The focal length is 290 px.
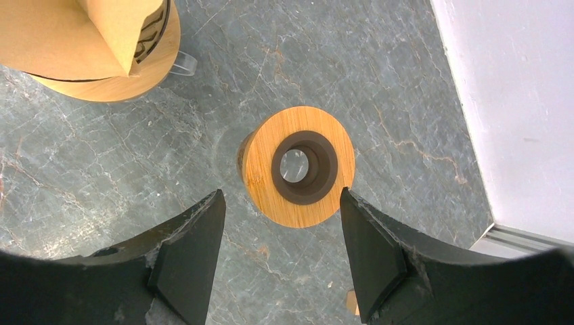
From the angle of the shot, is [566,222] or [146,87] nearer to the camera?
[146,87]

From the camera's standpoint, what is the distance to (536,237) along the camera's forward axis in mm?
554

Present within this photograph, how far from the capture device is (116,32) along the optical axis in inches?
6.57

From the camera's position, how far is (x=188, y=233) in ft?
0.304

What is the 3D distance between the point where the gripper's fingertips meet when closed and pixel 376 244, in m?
0.066

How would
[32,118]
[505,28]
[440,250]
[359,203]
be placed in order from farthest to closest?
1. [505,28]
2. [32,118]
3. [359,203]
4. [440,250]

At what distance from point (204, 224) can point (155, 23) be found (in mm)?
136

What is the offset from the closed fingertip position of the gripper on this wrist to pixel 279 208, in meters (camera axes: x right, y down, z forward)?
(-0.003, 0.019, 0.084)

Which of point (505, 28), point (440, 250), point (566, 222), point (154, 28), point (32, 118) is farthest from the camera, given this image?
point (566, 222)

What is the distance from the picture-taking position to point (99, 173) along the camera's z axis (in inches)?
12.01

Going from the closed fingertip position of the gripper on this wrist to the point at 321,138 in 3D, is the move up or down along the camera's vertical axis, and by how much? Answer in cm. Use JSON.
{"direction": "up", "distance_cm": 3.8}

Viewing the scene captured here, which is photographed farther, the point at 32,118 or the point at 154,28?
the point at 32,118

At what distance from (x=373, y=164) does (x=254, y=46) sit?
0.804ft

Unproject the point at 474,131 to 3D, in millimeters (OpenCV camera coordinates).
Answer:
(354, -61, 543)

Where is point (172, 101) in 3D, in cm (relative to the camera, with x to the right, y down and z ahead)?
(-12.8, -7.0, 32.9)

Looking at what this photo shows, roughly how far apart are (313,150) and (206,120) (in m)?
0.155

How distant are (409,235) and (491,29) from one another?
0.515m

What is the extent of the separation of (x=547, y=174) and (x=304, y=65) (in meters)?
0.452

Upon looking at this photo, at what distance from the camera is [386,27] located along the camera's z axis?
17.52 inches

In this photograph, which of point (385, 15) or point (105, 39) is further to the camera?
point (385, 15)

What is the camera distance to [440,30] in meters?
0.494

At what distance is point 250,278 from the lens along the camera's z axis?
0.383 m

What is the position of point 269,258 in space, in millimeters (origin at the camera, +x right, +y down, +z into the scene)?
(-21, 128, 393)

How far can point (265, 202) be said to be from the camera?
0.747ft

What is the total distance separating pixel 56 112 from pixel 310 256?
1.137ft

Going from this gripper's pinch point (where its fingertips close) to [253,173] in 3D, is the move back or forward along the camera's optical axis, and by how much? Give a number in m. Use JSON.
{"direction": "forward", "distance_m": 0.073}

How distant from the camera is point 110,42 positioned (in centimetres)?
17.5
